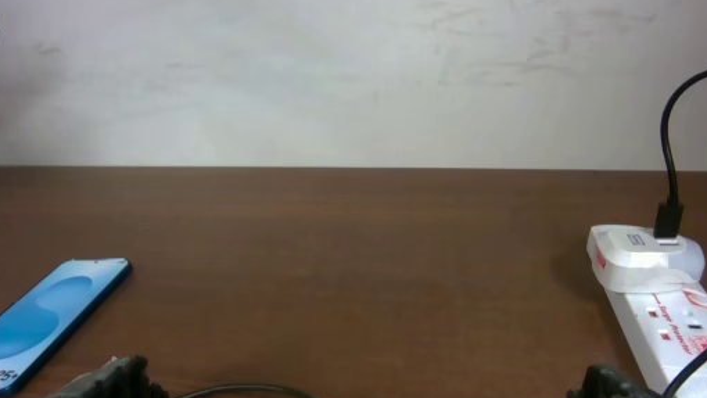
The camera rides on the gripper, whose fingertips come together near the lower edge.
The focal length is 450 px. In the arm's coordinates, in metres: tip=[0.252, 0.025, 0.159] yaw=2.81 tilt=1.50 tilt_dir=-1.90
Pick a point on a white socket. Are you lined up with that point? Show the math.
White socket: pixel (663, 316)
Going straight down, the gripper lands: below the picture
Error right in the picture ~ 0.197 m
Error up in the picture ~ 0.172 m
Picture right, in the arm's axes = (cos(yaw), sin(yaw)) = (cos(2.81), sin(2.81)) = (-0.946, 0.326)
Picture up, in the arm's axes = (-sin(yaw), cos(yaw)) = (-0.326, -0.946)
Move = error right * picture right + error up * picture up = 0.197 * (-0.946, 0.326) + 0.172 * (-0.326, -0.946) = (-0.242, -0.098) m
Target = tip + move = (0.252, 0.025) + (-0.242, -0.098) = (0.010, -0.073) m
Distance to move = sqrt((-0.242)**2 + (-0.098)**2) = 0.261 m
Lined up (within 0.02 m)? 0.261 >= 0.02, so no
